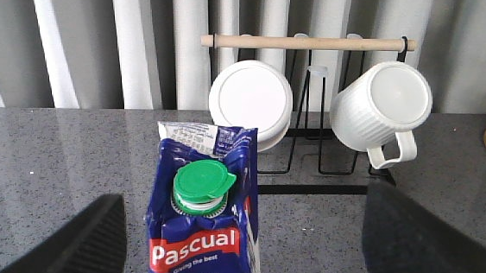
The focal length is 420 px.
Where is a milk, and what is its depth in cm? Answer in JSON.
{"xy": [205, 257], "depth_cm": 23.5}
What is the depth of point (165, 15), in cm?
61.9
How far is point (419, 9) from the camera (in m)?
0.607
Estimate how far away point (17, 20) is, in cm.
61.4
